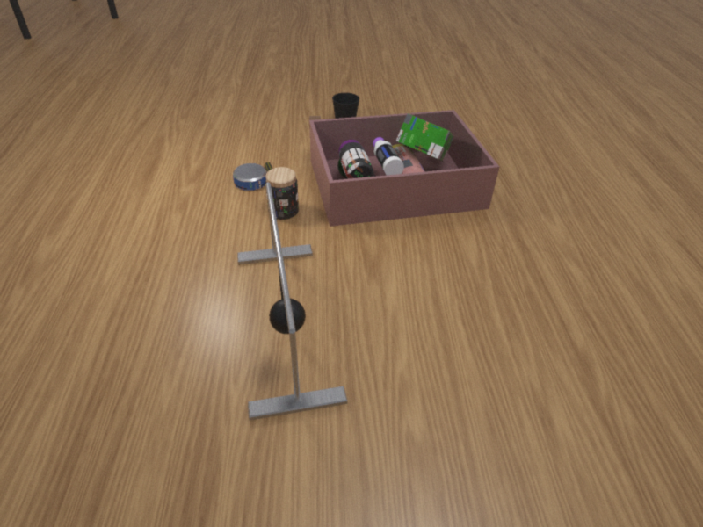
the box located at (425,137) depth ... 1.225 m
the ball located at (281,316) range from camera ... 0.773 m
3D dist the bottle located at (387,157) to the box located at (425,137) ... 0.108 m
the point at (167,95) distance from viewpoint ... 1.706 m
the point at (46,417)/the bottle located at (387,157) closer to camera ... The point at (46,417)
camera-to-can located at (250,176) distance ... 1.284 m
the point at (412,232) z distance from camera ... 1.191 m
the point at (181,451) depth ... 0.778 m
